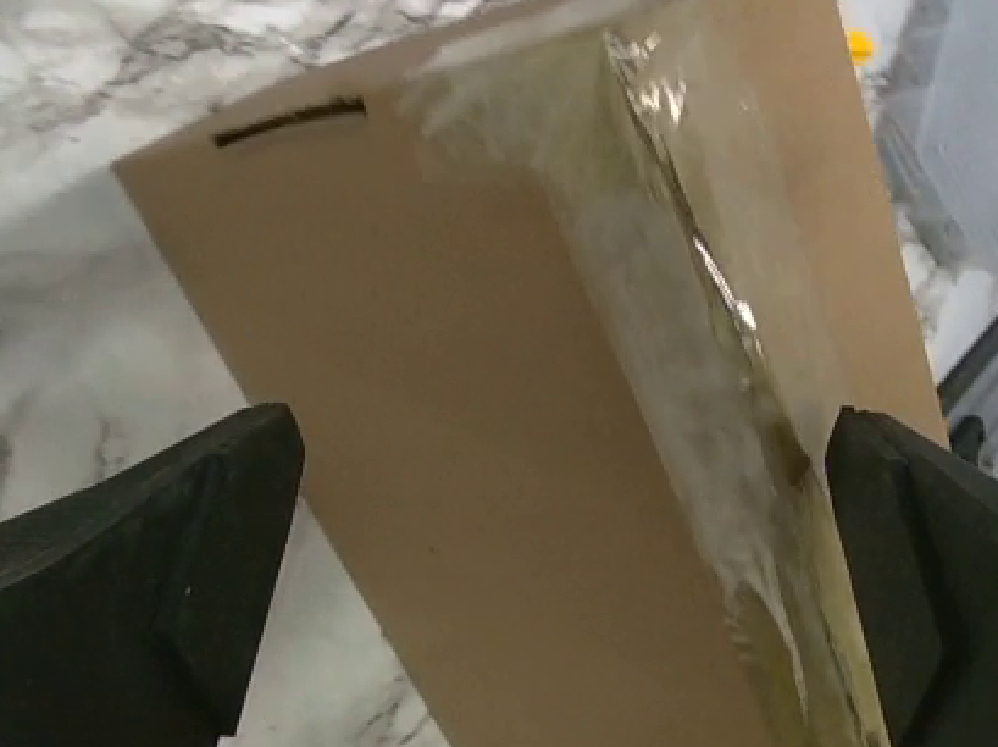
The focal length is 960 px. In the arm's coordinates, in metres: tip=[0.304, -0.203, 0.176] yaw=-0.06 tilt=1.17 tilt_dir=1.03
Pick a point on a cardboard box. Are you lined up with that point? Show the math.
Cardboard box: at (557, 262)
Where the gripper would land if lowered vertically: (147, 416)
Gap right in the picture ≈ 0.000 m
Gap up in the picture ≈ 0.027 m
Picture right, in the arm's axes = (cos(yaw), sin(yaw)) = (cos(-0.06), sin(-0.06)) = (0.998, -0.060)
Picture up, in the arm's axes = (-sin(yaw), cos(yaw)) = (0.060, 0.998)
Move = gap right × picture right + gap up × picture up = 0.000 × (0.998, -0.060) + 0.027 × (0.060, 0.998) = (0.002, 0.027) m
Goal = tip + move = (0.304, -0.203) + (0.002, 0.027) = (0.306, -0.176) m
Length of the move = √(0.002² + 0.027²) = 0.027 m
Lined up (within 0.02 m)? 0.027 ≥ 0.02, so no
